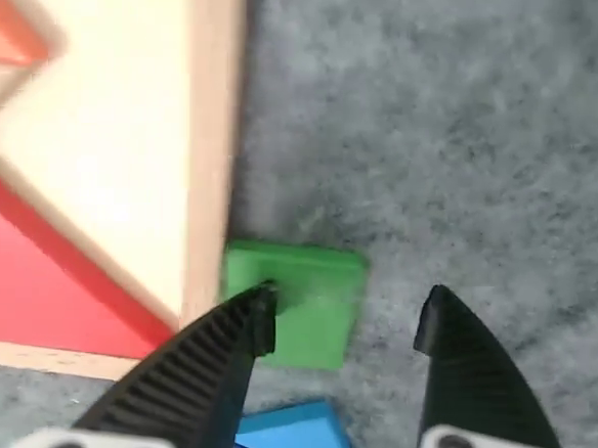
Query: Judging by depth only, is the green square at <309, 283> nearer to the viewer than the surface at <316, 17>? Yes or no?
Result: No
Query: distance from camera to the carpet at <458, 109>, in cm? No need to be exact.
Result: 11 centimetres
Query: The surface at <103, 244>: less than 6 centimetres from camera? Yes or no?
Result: No
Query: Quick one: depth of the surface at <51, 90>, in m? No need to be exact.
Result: 0.11 metres
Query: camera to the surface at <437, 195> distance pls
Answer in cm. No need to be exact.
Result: 12 centimetres
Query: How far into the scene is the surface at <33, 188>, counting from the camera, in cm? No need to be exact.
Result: 12 centimetres
